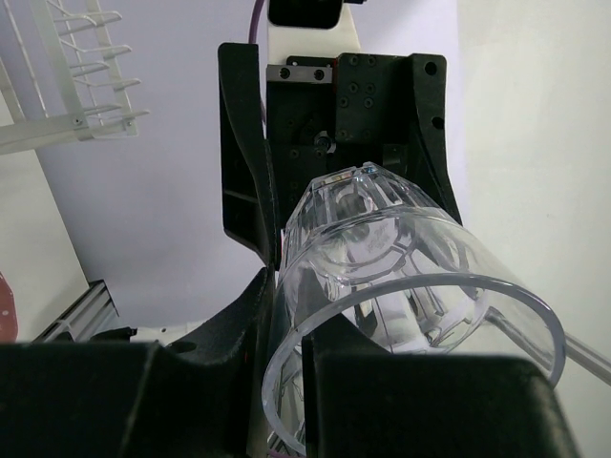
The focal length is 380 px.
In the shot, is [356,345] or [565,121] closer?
[356,345]

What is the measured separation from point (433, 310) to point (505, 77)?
2.997 ft

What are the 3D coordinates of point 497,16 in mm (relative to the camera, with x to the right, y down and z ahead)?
(422, -468, 804)

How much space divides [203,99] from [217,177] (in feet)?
0.51

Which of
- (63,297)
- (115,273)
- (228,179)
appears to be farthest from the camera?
(115,273)

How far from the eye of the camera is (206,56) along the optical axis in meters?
0.71

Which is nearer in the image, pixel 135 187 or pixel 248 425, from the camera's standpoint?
pixel 248 425

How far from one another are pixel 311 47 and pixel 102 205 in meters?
0.68

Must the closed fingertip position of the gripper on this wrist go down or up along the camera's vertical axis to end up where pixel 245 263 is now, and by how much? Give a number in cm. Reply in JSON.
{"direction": "down", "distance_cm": 5.4}

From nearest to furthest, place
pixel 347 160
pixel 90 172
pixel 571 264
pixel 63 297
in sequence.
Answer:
1. pixel 347 160
2. pixel 63 297
3. pixel 90 172
4. pixel 571 264

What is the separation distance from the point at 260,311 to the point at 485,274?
5.7cm

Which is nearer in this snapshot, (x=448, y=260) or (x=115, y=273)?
(x=448, y=260)

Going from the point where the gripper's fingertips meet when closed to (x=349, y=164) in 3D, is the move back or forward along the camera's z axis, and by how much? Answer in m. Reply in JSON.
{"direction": "forward", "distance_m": 0.075}

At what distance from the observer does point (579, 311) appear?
107.3 centimetres

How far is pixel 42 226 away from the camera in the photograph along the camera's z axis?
0.64 m

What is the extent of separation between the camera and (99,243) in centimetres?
77.5

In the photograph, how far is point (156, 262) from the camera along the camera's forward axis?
2.634 feet

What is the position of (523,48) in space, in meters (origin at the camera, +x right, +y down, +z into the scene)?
(0.494, -0.413, 0.832)

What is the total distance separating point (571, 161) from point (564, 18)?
33.0cm

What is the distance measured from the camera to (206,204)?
0.79 metres

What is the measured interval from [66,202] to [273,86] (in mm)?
695

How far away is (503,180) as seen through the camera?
3.013 ft

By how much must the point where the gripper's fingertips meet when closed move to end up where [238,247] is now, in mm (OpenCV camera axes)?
(-138, 18, 670)

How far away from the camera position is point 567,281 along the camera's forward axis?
1036 mm

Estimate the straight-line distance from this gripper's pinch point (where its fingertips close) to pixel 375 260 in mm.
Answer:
63

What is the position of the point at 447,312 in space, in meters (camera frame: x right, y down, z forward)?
(0.047, 0.027, 0.122)

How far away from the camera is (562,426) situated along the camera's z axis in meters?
0.03
